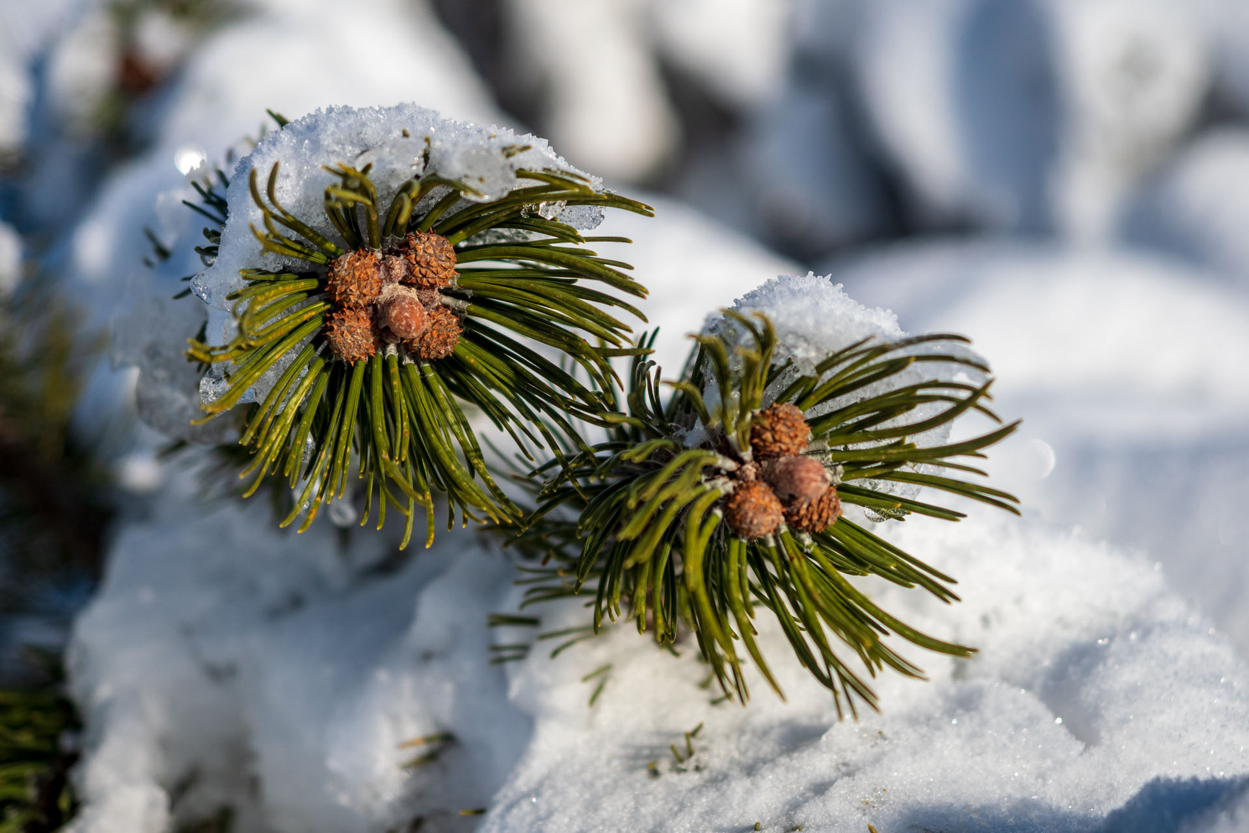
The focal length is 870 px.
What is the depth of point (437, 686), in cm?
18.3
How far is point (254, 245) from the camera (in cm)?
12.7
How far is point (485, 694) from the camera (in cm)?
18.3
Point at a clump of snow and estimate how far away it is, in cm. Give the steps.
Location: (390, 164)
Opposite edges: (191, 284), (536, 138)
Apparent span = sqrt((536 - 191)**2 + (284 - 138)**2) = 375 px
Real span ~ 5.5 cm
Depth = focal length * real span / apparent span = 870 * 5.5 / 375 = 12.8 cm
